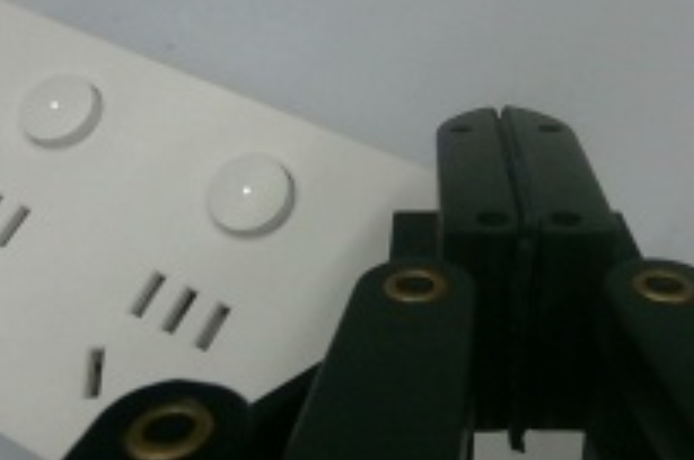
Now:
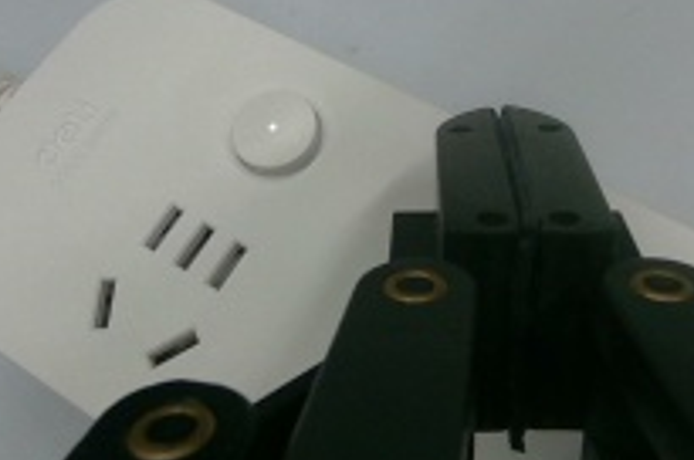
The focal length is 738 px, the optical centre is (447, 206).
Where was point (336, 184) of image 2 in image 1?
[112, 150]
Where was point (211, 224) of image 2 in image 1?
[1, 193]
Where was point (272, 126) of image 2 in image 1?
[56, 105]
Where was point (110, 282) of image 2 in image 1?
out of view
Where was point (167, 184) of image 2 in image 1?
out of view
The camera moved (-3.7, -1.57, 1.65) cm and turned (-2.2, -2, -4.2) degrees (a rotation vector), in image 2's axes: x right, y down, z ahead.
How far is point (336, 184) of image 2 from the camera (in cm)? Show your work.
Match in image 1: (112, 150)
Lens distortion: small
Without the rotation = (112, 150) rotated by (2.2, 2, 4.2) degrees = (147, 99)
Disparity in x = 147 - 336 = -189 px
Pixels from centre = 147 - 447 = -300 px
Depth = (focal length * move right - pixels from centre * move ahead) / disparity = (738 * (-3.7) - (-300) * 1.65) / (-189) = (-2730.6 - (-495)) / (-189) = -2235.6 / (-189) = 11.8 cm
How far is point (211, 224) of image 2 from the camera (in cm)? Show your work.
Match in image 1: (1, 193)
Lens distortion: small
Without the rotation = (1, 193) rotated by (2.2, 2, 4.2) degrees = (38, 134)
Disparity in x = 38 - 211 = -173 px
Pixels from centre = 38 - 447 = -409 px
Depth = (focal length * move right - pixels from centre * move ahead) / disparity = (738 * (-3.7) - (-409) * 1.65) / (-173) = (-2730.6 - (-674.85)) / (-173) = -2055.75 / (-173) = 11.9 cm
